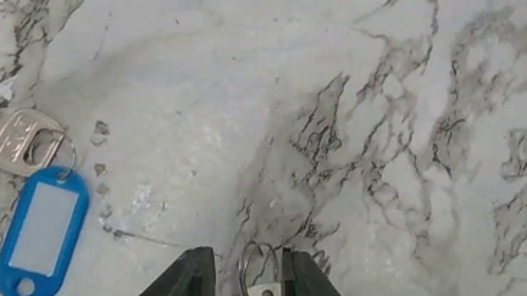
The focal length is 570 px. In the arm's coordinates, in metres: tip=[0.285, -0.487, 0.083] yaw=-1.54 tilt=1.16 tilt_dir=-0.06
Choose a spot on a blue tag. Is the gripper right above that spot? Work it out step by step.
Blue tag: at (35, 255)
Spot straight below the gripper: (221, 288)
Error right in the picture: about -0.065 m
Error up in the picture: about 0.009 m
Picture right, in the arm's axes = (cos(yaw), sin(yaw)) = (cos(-1.54), sin(-1.54)) = (0.031, -1.000)
Picture up, in the arm's axes = (-sin(yaw), cos(yaw)) = (1.000, 0.031)
Move = error right * picture right + error up * picture up = -0.065 * (0.031, -1.000) + 0.009 * (1.000, 0.031) = (0.007, 0.065) m
New position = tip + move = (0.285, -0.487) + (0.007, 0.065) = (0.292, -0.422) m
Length of the move = sqrt(0.007^2 + 0.065^2) = 0.065 m
Lined up (within 0.02 m)? 0.065 >= 0.02, so no
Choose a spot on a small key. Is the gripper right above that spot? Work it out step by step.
Small key: at (13, 135)
Spot straight below the gripper: (221, 288)
Error right in the picture: about -0.075 m
Error up in the picture: about 0.051 m
Picture right, in the arm's axes = (cos(yaw), sin(yaw)) = (cos(-1.54), sin(-1.54)) = (0.031, -1.000)
Picture up, in the arm's axes = (-sin(yaw), cos(yaw)) = (1.000, 0.031)
Move = error right * picture right + error up * picture up = -0.075 * (0.031, -1.000) + 0.051 * (1.000, 0.031) = (0.049, 0.077) m
New position = tip + move = (0.285, -0.487) + (0.049, 0.077) = (0.334, -0.410) m
Length of the move = sqrt(0.049^2 + 0.077^2) = 0.091 m
Lined up (within 0.02 m)? 0.091 >= 0.02, so no
